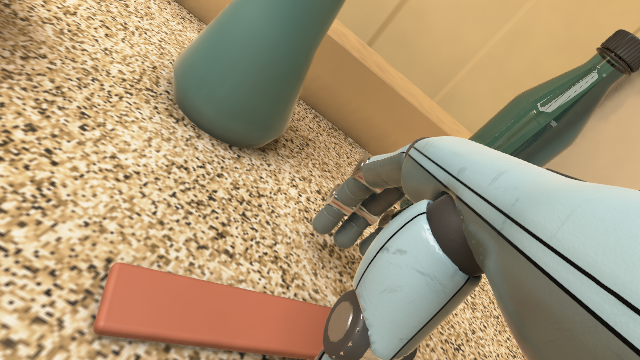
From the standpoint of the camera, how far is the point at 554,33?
687 millimetres

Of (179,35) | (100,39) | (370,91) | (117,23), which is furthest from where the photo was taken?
(370,91)

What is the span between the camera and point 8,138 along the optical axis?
0.593 ft

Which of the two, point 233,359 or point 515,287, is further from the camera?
point 233,359

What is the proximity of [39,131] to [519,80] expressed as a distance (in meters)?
0.788

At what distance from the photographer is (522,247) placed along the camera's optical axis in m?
0.070

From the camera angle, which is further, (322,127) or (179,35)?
(322,127)

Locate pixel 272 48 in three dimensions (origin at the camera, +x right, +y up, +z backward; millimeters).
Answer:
(-32, 90, -252)

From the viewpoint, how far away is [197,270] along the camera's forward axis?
195mm

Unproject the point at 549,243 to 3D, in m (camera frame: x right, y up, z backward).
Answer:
(0.041, -0.011, -0.066)

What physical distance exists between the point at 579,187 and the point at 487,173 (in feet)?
0.080

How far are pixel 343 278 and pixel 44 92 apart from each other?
0.220 m

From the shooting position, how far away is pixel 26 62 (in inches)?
8.66

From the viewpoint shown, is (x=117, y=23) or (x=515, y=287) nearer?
(x=515, y=287)

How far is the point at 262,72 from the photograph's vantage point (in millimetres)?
257

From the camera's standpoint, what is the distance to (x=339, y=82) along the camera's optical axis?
0.420 metres

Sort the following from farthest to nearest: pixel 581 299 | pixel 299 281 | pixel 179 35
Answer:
1. pixel 179 35
2. pixel 299 281
3. pixel 581 299

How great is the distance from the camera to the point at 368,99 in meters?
0.423

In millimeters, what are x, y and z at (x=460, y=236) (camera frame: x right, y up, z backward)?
(38, -15, -99)

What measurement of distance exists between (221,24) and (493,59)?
2.087ft

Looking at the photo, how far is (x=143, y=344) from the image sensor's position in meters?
0.155

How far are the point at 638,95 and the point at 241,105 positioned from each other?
0.786 metres

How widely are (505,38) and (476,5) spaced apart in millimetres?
85
